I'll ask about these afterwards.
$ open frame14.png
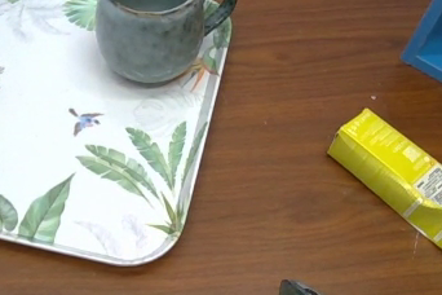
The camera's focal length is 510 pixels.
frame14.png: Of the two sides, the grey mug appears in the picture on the left.
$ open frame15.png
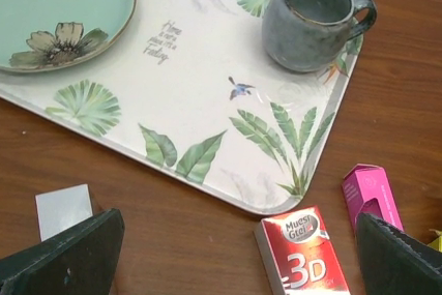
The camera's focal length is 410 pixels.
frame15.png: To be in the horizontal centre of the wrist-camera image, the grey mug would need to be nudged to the left.
